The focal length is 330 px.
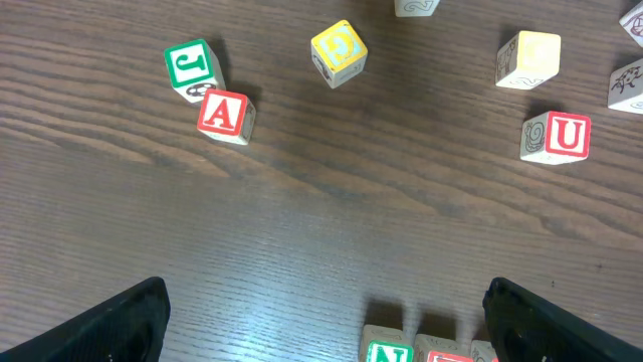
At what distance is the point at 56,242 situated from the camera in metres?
0.24

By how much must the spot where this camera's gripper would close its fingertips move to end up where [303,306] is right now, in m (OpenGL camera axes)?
(-0.014, -0.059, -0.146)

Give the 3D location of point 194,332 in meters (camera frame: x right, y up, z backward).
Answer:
(-0.096, -0.111, -0.240)

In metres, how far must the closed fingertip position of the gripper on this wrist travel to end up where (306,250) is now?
0.15

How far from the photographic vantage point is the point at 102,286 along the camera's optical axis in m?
0.24

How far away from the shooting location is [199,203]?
0.25 m

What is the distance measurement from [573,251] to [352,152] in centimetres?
18.4

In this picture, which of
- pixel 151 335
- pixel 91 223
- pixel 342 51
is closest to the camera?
pixel 151 335

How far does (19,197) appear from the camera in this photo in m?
0.25

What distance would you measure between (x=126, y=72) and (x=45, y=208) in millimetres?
121

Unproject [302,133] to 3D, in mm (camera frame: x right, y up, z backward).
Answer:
(-16, 37, -253)

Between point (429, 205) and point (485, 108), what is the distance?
0.09m

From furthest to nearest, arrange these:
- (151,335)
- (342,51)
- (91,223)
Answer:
(91,223) → (342,51) → (151,335)

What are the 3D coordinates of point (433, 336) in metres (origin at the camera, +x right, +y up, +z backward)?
(0.081, -0.114, -0.239)

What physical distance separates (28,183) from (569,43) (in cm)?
43.9

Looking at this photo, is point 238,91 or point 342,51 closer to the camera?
point 342,51

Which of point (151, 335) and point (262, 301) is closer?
point (151, 335)

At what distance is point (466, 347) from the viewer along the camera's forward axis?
23.9cm

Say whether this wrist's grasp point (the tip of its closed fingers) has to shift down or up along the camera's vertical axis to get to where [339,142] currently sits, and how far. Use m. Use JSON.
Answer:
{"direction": "up", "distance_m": 0.064}

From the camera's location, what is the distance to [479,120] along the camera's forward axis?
253mm

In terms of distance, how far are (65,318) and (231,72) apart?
0.22 m

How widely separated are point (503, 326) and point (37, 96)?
33.9cm

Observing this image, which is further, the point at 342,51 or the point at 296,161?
the point at 296,161

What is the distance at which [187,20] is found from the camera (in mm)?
261

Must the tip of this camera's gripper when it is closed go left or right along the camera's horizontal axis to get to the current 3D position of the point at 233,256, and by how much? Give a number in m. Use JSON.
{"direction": "left", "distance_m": 0.067}

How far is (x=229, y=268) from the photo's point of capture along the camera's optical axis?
0.24 meters

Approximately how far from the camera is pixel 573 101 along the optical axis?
0.25 metres
